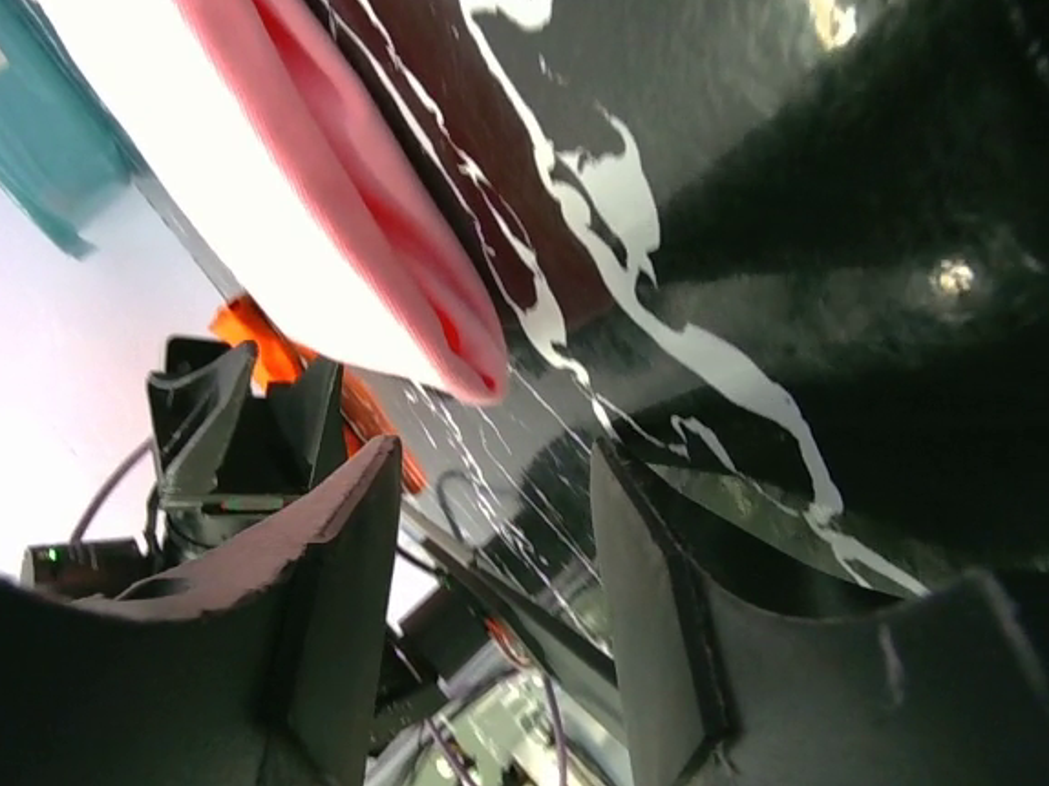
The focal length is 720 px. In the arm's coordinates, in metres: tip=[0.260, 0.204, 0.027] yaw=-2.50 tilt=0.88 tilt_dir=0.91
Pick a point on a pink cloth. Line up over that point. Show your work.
Pink cloth: at (176, 15)
Where the gripper would land: (560, 401)
Gap right in the picture ≈ -0.072 m
Gap up in the picture ≈ 0.065 m
Picture right, in the arm's axes = (cos(yaw), sin(yaw)) = (cos(-2.50), sin(-2.50)) = (-0.801, -0.598)
Picture up, in the arm's axes = (-sin(yaw), cos(yaw)) = (0.598, -0.801)
Move = gap right × picture right + gap up × picture up = -0.072 × (-0.801, -0.598) + 0.065 × (0.598, -0.801) = (0.097, -0.009) m
Goal = tip + move = (0.260, 0.204) + (0.097, -0.009) = (0.357, 0.195) m
Distance to move = √(0.097² + (-0.009)²) = 0.097 m
Lined up to begin with (within 0.02 m)? 0.097 ≥ 0.02, so no
